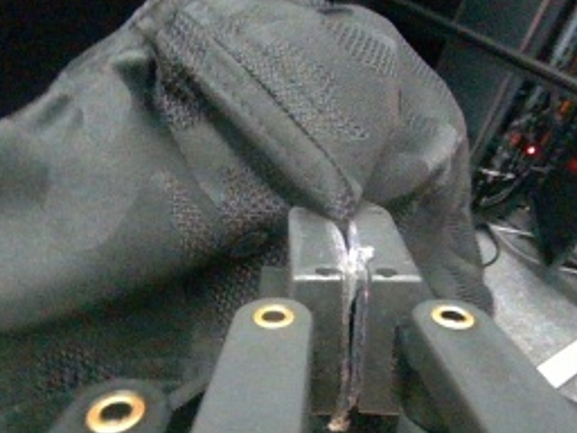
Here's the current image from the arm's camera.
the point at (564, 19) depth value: 1.78 m.
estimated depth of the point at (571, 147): 1.82 m.
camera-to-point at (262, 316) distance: 0.08 m.
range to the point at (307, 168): 0.11 m.
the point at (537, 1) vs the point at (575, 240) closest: The point at (537, 1).
